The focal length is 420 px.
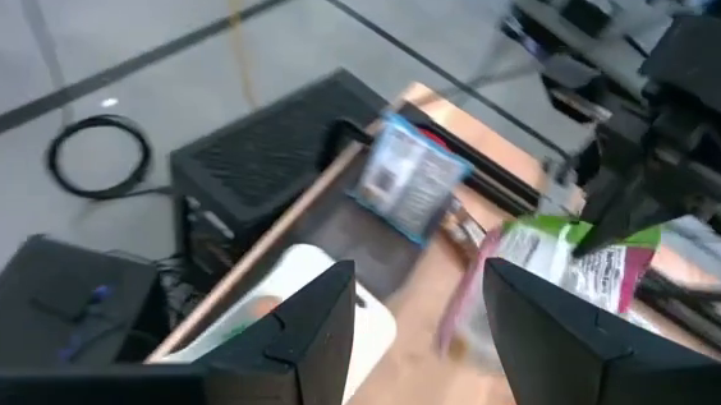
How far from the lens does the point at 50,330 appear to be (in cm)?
70.4

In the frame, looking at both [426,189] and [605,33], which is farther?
[605,33]

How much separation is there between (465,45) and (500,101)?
0.547 metres

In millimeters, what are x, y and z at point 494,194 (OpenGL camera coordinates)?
(223, 13, -682)

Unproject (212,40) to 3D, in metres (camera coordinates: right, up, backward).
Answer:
(-0.706, 0.780, -2.004)

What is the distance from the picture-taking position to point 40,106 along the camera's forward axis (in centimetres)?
150.0

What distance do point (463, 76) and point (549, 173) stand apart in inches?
74.38

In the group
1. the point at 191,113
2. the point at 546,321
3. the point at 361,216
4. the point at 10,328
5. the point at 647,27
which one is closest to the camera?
the point at 546,321

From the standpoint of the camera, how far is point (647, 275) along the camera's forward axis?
2.191 ft

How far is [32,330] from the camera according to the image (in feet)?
2.285

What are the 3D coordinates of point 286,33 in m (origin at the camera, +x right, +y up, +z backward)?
(-0.390, 0.901, -2.216)

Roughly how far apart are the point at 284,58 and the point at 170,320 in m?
1.532

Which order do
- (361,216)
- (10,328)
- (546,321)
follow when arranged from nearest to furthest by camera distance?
(546,321), (361,216), (10,328)

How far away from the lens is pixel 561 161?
780 millimetres

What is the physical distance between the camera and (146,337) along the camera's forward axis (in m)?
0.781

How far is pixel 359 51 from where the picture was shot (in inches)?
91.54

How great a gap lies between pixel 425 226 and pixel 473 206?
14.6 centimetres

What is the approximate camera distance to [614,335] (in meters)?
0.062

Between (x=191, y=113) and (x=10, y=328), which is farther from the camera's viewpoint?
(x=191, y=113)

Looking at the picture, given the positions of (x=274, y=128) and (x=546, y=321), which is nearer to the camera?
(x=546, y=321)

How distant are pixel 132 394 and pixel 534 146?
8.111 ft

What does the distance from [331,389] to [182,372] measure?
0.160 ft

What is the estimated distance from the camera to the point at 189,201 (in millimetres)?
947
